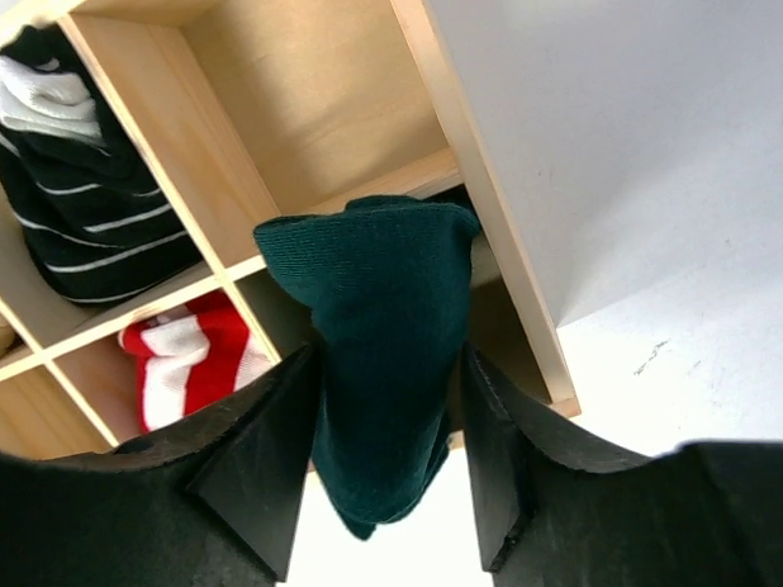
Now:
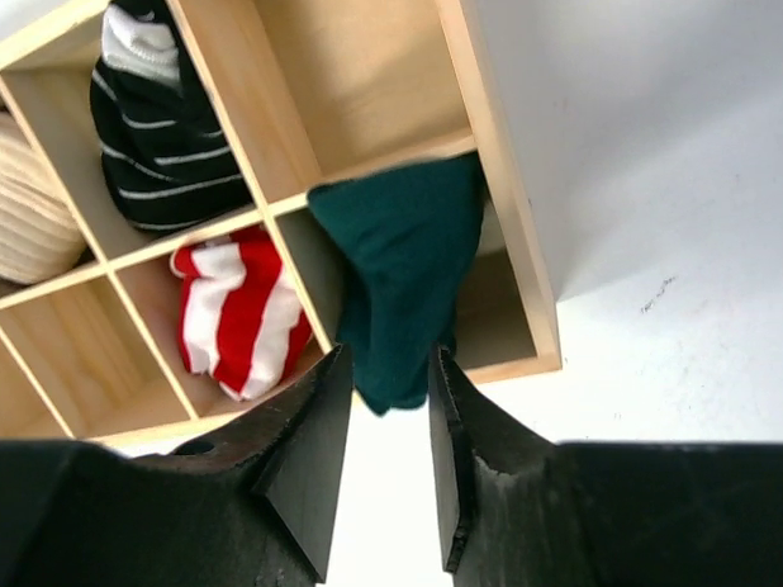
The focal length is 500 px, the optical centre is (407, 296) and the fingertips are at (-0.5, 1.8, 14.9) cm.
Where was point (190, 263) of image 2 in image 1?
[142, 343]
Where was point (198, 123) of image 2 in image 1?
[129, 183]
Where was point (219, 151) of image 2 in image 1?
[159, 210]
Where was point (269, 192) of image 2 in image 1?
[223, 251]
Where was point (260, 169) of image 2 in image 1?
[209, 225]
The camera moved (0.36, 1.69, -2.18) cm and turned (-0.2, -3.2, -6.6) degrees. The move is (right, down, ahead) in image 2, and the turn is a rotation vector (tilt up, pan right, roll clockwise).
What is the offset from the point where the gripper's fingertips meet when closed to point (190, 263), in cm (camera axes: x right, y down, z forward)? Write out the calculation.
Same point in image 1: (142, 343)
Lens distortion: small
With the camera's turn undone = (142, 343) rotated by (0.2, 3.2, 6.6) degrees = (173, 312)
Disparity in y = 312 − 263 = 49 px
Pixels from centre = 312 − 296 = 16 px
Depth = (focal length × move down − pixels from centre × move ahead) ÷ disparity = (500 × 1.69 − 16 × (-2.18)) ÷ 49 = (845 − (-34.88)) ÷ 49 = 879.88 ÷ 49 = 18.0 cm
Right of the camera = (x − centre x) × depth ÷ focal length = (190 − 407) × 18.0 ÷ 500 = -7.8 cm
Down from the camera = (y − centre y) × depth ÷ focal length = (263 − 296) × 18.0 ÷ 500 = -1.2 cm
Offset = (right, down, depth) − fingertips = (-7.8, -1.2, 18.0) − (-0.5, 1.8, 14.9) = (-7.3, -3.0, 3.1) cm
Between the fingers? no
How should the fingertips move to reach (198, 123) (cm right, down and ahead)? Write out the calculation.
Same point in image 1: (129, 183)
Lens distortion: small
With the camera's turn undone = (129, 183) rotated by (0.2, 3.2, 6.6) degrees = (179, 156)
Disparity in y = 156 − 123 = 33 px
Pixels from centre = 156 − 296 = -140 px
Depth = (focal length × move down − pixels from centre × move ahead) ÷ disparity = (500 × 1.69 − (-140) × (-2.18)) ÷ 33 = (845 − 305.2) ÷ 33 = 539.8 ÷ 33 = 16.4 cm
Right of the camera = (x − centre x) × depth ÷ focal length = (198 − 407) × 16.4 ÷ 500 = -6.9 cm
Down from the camera = (y − centre y) × depth ÷ focal length = (123 − 296) × 16.4 ÷ 500 = -5.7 cm
Offset = (right, down, depth) − fingertips = (-6.9, -5.7, 16.4) − (-0.5, 1.8, 14.9) = (-6.4, -7.5, 1.5) cm
Between the fingers? no
